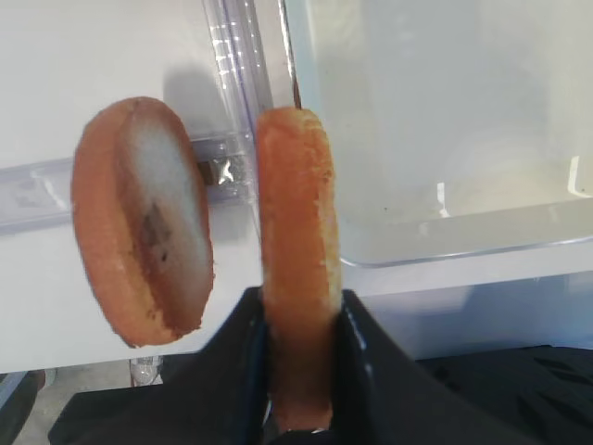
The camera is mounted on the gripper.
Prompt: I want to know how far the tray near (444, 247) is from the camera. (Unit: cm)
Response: 22 cm

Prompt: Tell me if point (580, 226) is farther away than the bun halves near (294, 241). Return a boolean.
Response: True

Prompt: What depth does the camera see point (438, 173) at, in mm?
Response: 227 mm

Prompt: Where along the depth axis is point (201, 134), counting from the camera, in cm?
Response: 22 cm

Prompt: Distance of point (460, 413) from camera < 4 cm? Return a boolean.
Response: False

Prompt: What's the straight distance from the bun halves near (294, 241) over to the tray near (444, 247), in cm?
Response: 15 cm

